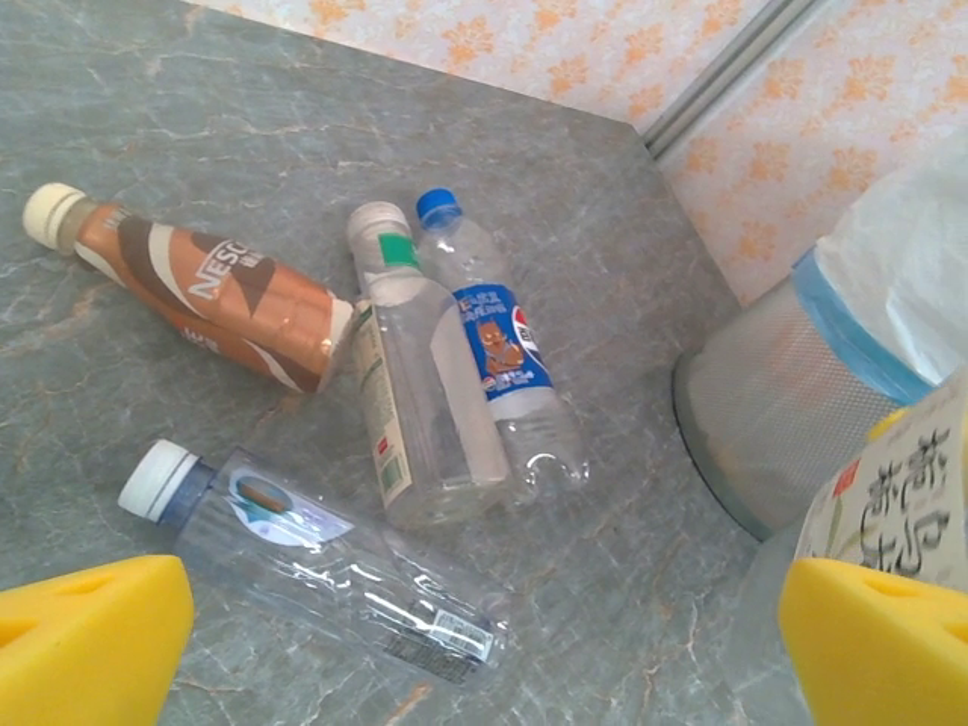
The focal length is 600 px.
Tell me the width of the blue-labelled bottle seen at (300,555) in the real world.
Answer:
roughly 5.0 centimeters
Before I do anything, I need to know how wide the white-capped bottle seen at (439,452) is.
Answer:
roughly 6.5 centimeters
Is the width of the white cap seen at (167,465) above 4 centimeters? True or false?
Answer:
false
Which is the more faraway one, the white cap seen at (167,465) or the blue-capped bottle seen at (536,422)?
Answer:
the blue-capped bottle
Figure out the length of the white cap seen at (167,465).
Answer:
roughly 3.1 centimeters
